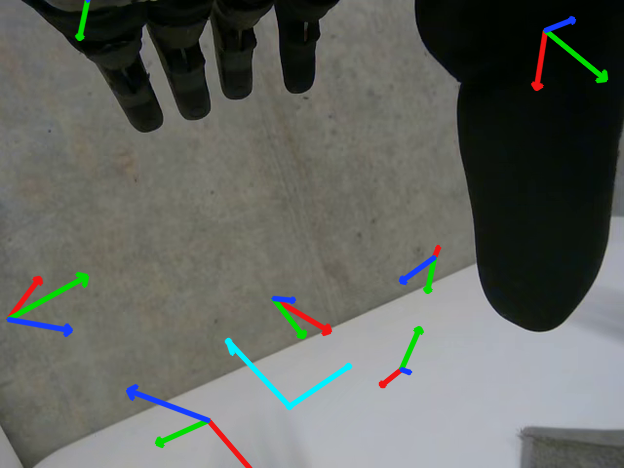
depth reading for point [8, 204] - 22.8 in.
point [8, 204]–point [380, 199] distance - 24.5 in.
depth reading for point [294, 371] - 25.0 in.
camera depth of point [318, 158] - 27.9 in.
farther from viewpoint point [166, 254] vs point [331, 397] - Point [166, 254].
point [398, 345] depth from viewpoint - 24.1 in.
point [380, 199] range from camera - 29.6 in.
